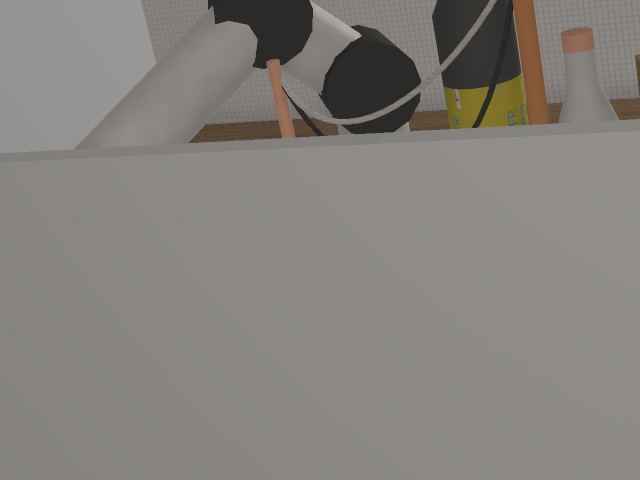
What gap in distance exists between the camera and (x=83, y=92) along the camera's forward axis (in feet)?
15.677

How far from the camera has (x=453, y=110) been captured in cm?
139.3

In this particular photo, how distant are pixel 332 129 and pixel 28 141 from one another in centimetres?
322.4

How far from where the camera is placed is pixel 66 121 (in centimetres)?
483.9

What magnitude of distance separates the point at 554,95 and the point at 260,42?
1.969 feet

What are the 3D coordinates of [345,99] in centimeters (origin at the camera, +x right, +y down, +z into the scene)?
(2.8, -15.6, 138.9)

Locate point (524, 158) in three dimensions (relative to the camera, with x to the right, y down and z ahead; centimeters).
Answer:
(11.1, -4.4, 67.8)

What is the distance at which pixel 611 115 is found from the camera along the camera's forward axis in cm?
120.4

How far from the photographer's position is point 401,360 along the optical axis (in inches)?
30.19

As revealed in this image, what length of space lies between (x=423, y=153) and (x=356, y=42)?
0.708m

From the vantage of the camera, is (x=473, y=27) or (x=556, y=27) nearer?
(x=473, y=27)

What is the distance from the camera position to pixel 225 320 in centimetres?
81.5

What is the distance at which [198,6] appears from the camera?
1998mm

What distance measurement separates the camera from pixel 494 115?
1373 mm

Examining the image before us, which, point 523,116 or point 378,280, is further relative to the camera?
point 523,116

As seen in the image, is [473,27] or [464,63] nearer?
[473,27]

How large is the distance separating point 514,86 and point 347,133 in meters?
0.198

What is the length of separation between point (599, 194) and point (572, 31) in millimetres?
563

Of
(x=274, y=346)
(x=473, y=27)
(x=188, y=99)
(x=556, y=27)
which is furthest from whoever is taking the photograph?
(x=556, y=27)

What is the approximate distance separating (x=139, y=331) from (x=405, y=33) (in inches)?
43.49

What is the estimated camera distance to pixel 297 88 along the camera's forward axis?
1.980m

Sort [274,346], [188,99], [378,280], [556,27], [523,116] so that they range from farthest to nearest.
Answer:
1. [556,27]
2. [523,116]
3. [188,99]
4. [274,346]
5. [378,280]

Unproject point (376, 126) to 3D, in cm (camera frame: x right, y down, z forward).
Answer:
(6.3, -12.7, 140.4)
